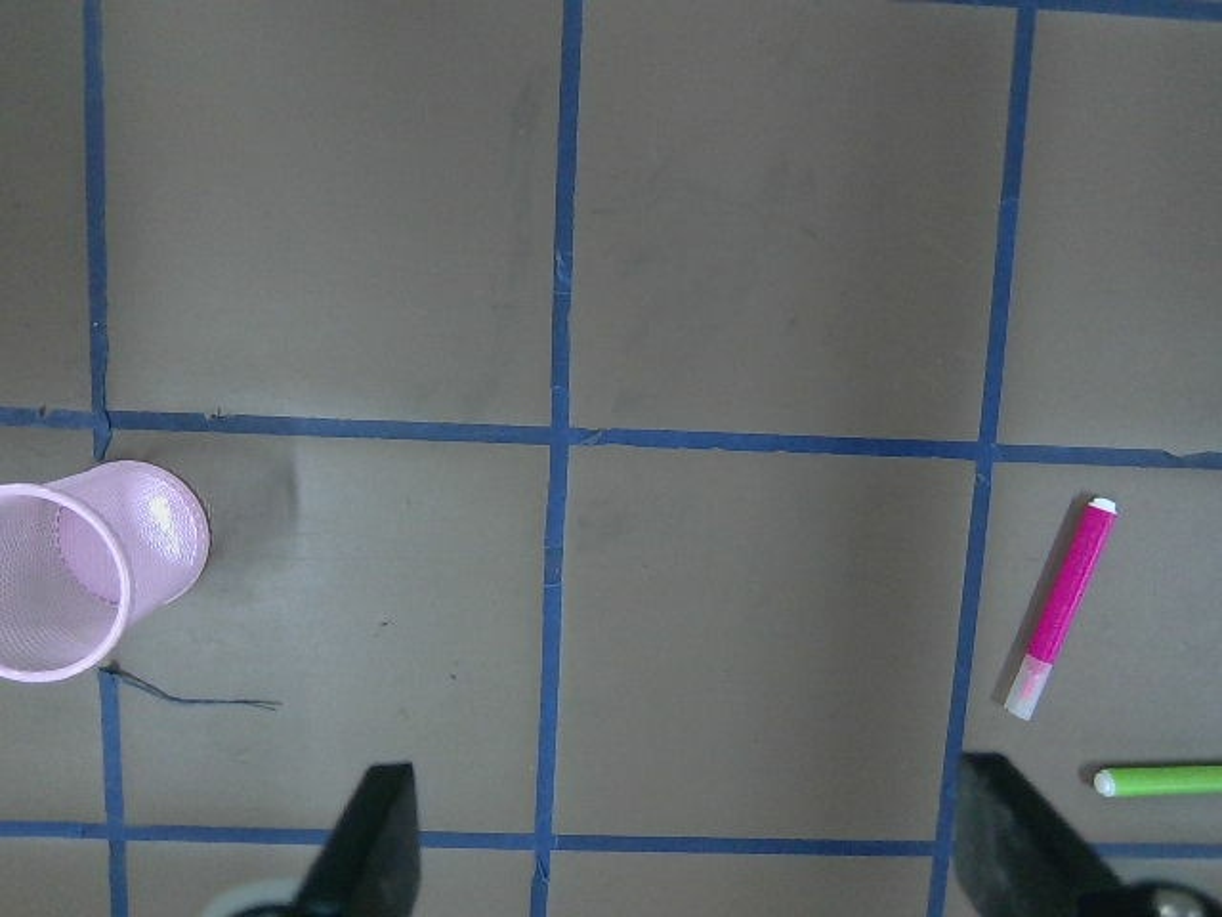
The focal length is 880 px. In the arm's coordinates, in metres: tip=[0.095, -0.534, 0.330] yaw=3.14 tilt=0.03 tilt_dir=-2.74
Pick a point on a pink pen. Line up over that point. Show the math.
Pink pen: at (1064, 608)
Spot straight below the gripper: (623, 514)
Error right in the image ≈ 0.249 m
Error up in the image ≈ -0.059 m
Image right, in the arm's axes = (cos(yaw), sin(yaw)) = (cos(3.14), sin(3.14)) = (-1.000, 0.002)
Image up, in the arm's axes = (-sin(yaw), cos(yaw)) = (-0.002, -1.000)
Move = error right × image right + error up × image up = 0.249 × (-1.000, 0.002) + (-0.059) × (-0.002, -1.000) = (-0.249, 0.059) m
New position = tip + move = (0.095, -0.534) + (-0.249, 0.059) = (-0.154, -0.475) m
Length of the move = √((-0.249)² + 0.059²) = 0.256 m
Lined up to begin with (within 0.02 m)? 0.256 ≥ 0.02, so no
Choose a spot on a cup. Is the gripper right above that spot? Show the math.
Cup: at (88, 575)
Spot straight below the gripper: (623, 514)
Error right in the image ≈ -0.290 m
Error up in the image ≈ -0.024 m
Image right, in the arm's axes = (cos(yaw), sin(yaw)) = (cos(3.14), sin(3.14)) = (-1.000, 0.002)
Image up, in the arm's axes = (-sin(yaw), cos(yaw)) = (-0.002, -1.000)
Move = error right × image right + error up × image up = -0.290 × (-1.000, 0.002) + (-0.024) × (-0.002, -1.000) = (0.290, 0.023) m
New position = tip + move = (0.095, -0.534) + (0.290, 0.023) = (0.385, -0.511) m
Length of the move = √(0.290² + 0.023²) = 0.291 m
Lined up (within 0.02 m)? 0.291 ≥ 0.02, so no
